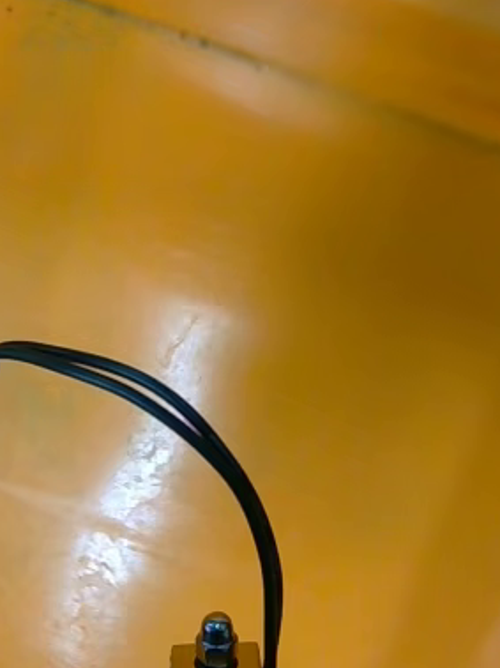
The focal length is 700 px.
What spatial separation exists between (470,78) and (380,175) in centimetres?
4.4

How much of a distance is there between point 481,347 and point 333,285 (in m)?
0.048

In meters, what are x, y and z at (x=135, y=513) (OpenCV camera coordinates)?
(-0.038, 0.059, 0.223)

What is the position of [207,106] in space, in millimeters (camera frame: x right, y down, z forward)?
(-13, -67, 208)

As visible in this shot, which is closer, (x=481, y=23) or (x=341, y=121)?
(x=481, y=23)

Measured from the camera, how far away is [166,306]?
0.215 meters

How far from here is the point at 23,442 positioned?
222 millimetres

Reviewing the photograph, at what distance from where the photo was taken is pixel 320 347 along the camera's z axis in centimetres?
21.4

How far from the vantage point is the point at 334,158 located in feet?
0.682

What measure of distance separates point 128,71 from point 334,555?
0.533 feet

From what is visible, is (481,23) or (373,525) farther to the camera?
(373,525)

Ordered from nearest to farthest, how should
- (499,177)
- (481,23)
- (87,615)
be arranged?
(481,23) < (499,177) < (87,615)

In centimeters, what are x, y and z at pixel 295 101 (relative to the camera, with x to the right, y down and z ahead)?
(1.3, -6.8, 20.7)

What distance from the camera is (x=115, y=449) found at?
0.221m

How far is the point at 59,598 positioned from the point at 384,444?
120 mm

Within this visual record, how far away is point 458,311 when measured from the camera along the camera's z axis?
0.211 m

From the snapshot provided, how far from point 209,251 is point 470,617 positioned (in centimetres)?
14.4

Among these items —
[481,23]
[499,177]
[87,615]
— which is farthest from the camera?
[87,615]

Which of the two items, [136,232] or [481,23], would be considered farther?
[136,232]

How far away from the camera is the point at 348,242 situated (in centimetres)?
21.1

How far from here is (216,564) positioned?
0.223 m

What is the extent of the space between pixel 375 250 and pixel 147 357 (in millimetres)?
77

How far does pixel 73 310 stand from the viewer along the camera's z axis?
0.217 m
